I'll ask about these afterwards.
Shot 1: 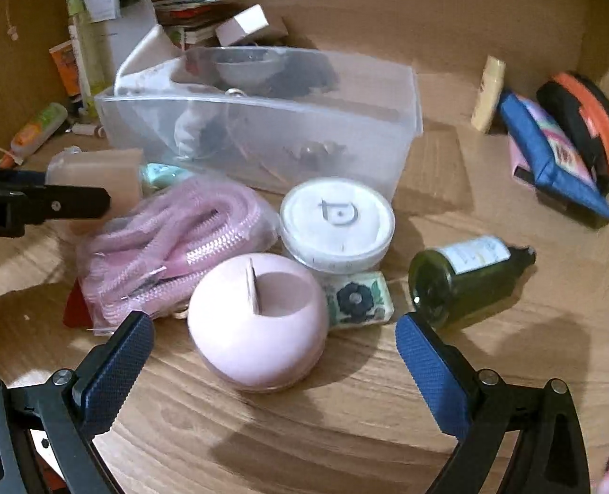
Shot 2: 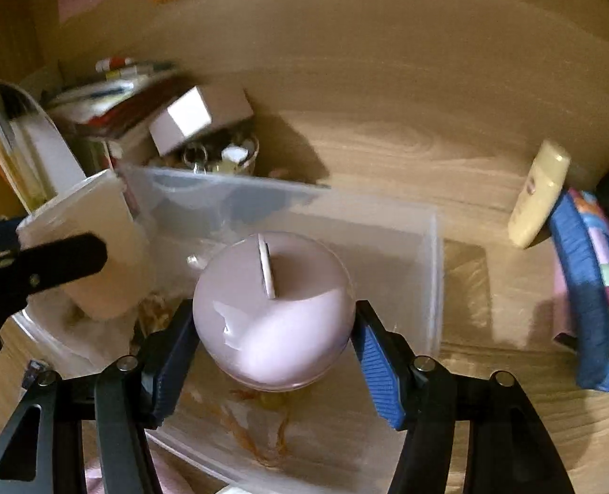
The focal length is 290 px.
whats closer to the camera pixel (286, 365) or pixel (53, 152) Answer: Pixel (286, 365)
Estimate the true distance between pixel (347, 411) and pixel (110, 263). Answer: 15.5 centimeters
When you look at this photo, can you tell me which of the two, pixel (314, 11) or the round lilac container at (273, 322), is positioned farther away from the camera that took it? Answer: Pixel (314, 11)
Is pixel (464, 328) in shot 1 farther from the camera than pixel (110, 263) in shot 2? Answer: Yes
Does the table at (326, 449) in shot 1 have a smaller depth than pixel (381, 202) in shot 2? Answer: Yes
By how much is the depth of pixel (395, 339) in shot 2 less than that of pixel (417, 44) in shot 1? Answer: 20.9 centimeters
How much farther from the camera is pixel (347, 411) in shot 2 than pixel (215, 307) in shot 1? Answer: 4.8 centimeters
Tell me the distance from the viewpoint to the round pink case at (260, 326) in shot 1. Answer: 10.5 centimeters
